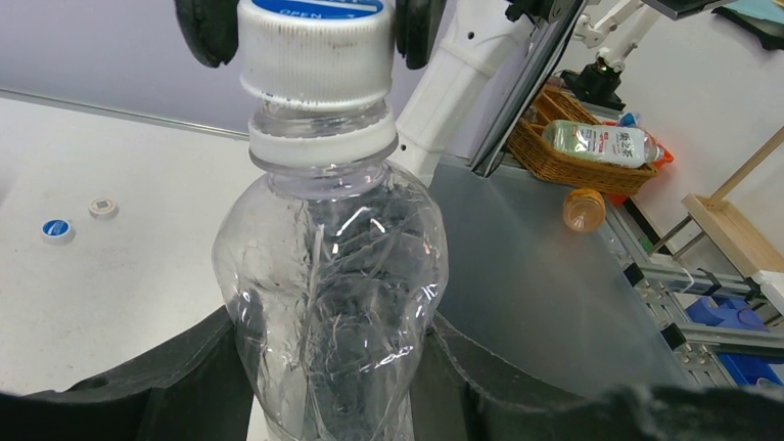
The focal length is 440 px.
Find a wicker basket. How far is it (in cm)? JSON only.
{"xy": [556, 168], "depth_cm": 83.9}
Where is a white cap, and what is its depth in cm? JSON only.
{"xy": [316, 43], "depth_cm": 7.6}
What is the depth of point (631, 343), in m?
0.628
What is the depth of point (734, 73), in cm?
194.5
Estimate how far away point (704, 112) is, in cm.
205.5
